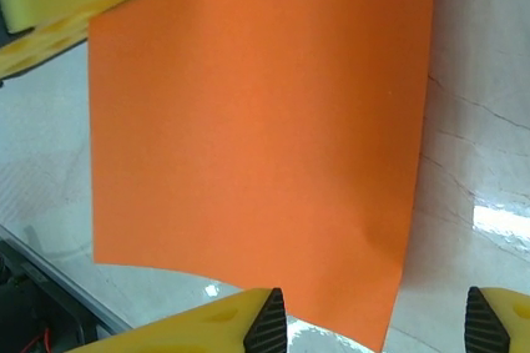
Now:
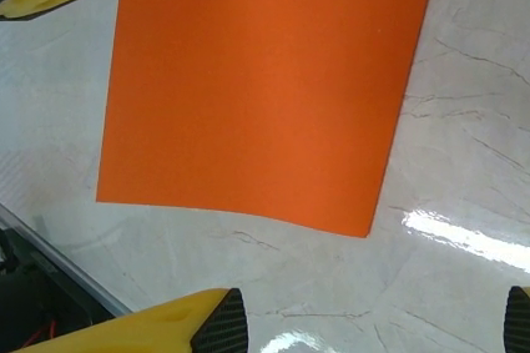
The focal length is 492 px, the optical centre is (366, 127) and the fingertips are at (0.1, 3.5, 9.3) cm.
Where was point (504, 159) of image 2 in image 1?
[427, 161]
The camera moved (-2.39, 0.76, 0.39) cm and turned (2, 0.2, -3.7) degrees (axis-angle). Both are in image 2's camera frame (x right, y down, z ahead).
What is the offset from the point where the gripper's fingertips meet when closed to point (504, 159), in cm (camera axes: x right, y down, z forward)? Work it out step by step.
Same point in image 1: (427, 161)
Lens distortion: small
With the camera's turn undone = (427, 161) rotated by (-2, -0.2, 3.7) degrees = (423, 182)
Shift in x = 423 − 504 = -81 px
Pixels from centre = 423 − 366 = 57 px
Depth = (focal length × move right − pixels from centre × move ahead) / shift = (492 × (-2.39) − 57 × 0.39) / (-81) = (-1175.88 − 22.23) / (-81) = -1198.11 / (-81) = 14.8 cm
Right of the camera = (x − centre x) × depth / focal length = (504 − 366) × 14.8 / 492 = 4.2 cm
Down from the camera = (y − centre y) × depth / focal length = (159 − 127) × 14.8 / 492 = 1.0 cm
Offset = (right, down, depth) − fingertips = (4.2, 1.0, 14.8) − (0.1, 3.5, 9.3) = (4.1, -2.5, 5.5) cm
Would the fingertips close on that exact spot? no
